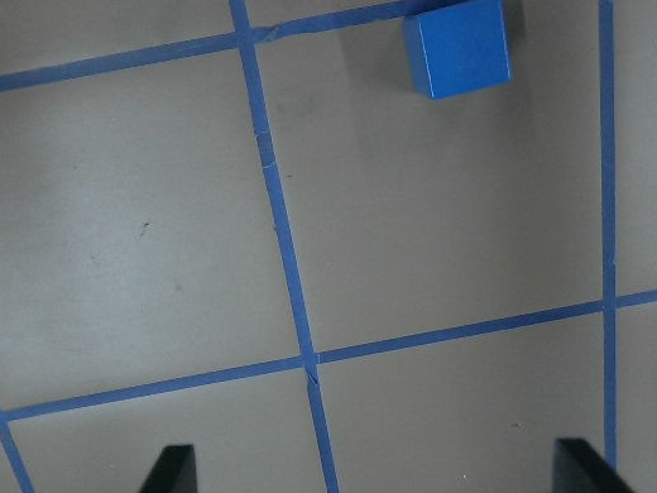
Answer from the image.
From the camera, how far is the spot at column 406, row 279 in centimetres? Just the number. Answer: 44.2
Depth of the spot at column 207, row 371 from the viewer in centimetres? Just the number. Answer: 45.5
What depth would a depth sensor at the camera report for the spot at column 134, row 172 in centimetres? Just the number. Answer: 40.2
Looking at this photo, what's the depth of the spot at column 204, row 427 in centimetres? Just the number. Answer: 47.2
The spot at column 639, row 273 is how far from the camera in centimetres? Just the number. Answer: 45.4
Quick sanity check: the spot at column 547, row 479 more than 100 centimeters out from the camera? Return a boolean. Answer: False
Quick one: depth of the spot at column 23, row 182 in centimetres? Just the number. Answer: 39.9
Estimate, in the real 3D scene, the distance from the spot at column 207, row 371 to the spot at column 639, row 273. In centimetres, please. Just the number. Answer: 34.2
